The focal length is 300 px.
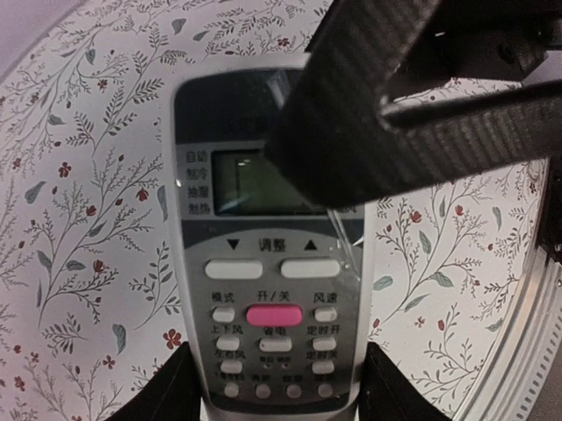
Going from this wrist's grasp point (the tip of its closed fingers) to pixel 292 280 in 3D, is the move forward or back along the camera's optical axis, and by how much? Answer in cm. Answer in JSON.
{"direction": "back", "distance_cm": 2.1}

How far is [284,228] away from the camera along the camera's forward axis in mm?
69

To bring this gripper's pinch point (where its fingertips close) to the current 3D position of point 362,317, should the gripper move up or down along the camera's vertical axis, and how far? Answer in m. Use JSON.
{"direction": "up", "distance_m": 0.023}

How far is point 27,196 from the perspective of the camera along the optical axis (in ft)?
0.797

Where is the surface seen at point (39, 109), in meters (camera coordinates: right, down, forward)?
(-0.288, -0.117, 0.270)

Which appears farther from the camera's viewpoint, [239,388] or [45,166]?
[45,166]

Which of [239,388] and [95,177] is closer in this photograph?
[239,388]

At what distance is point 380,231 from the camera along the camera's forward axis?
0.855 feet

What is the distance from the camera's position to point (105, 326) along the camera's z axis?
220 mm

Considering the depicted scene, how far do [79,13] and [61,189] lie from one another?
0.290 metres

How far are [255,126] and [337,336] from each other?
2.25 inches

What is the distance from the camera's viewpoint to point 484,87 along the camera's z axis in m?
0.324

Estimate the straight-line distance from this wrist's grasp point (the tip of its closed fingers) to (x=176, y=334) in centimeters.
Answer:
16.7

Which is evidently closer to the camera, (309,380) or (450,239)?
(309,380)

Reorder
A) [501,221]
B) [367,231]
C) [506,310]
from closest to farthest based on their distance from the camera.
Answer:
1. [367,231]
2. [506,310]
3. [501,221]

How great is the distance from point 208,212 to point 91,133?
27.6cm

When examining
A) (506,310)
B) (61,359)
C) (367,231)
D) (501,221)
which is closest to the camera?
(367,231)

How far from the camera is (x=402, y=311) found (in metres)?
0.243

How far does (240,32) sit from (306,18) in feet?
0.282

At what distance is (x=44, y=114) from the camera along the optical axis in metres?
0.268

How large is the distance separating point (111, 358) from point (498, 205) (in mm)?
425

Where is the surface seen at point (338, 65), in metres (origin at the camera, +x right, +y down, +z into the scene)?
(0.007, -0.017, 0.034)

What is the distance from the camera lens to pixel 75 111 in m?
0.271

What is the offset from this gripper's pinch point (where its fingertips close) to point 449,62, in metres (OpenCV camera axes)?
(0.077, -0.117, 0.017)

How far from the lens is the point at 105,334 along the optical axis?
8.60 inches

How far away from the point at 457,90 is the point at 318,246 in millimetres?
365

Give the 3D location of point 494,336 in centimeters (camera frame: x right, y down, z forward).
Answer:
(23.0, 13.9, 24.0)
